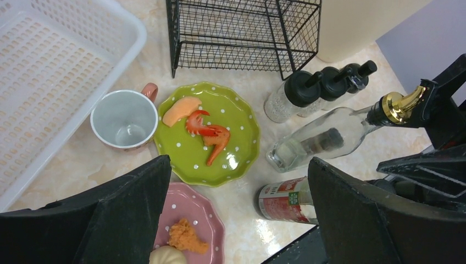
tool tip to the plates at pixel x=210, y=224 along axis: 5.4 centimetres.
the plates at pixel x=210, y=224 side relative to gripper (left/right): Left.
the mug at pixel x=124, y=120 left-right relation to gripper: Left.
